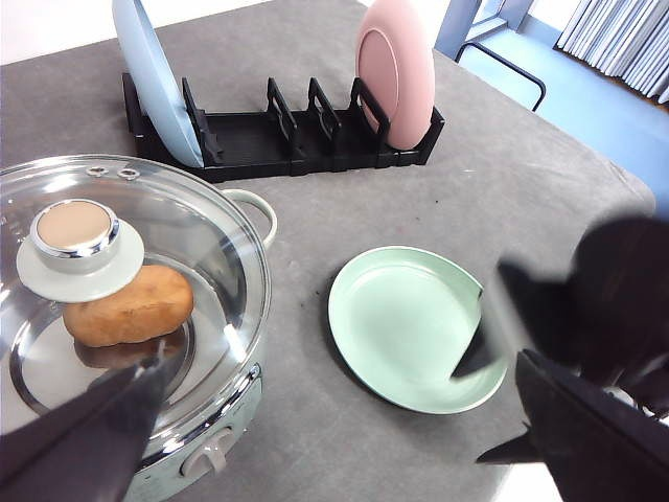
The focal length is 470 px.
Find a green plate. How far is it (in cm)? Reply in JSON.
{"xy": [405, 311], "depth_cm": 54.0}
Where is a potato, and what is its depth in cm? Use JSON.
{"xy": [154, 303], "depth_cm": 36.8}
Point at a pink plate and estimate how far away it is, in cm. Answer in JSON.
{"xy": [393, 62], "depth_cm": 58.7}
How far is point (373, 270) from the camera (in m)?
0.566
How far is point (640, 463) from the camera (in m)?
0.075
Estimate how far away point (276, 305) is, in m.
0.507
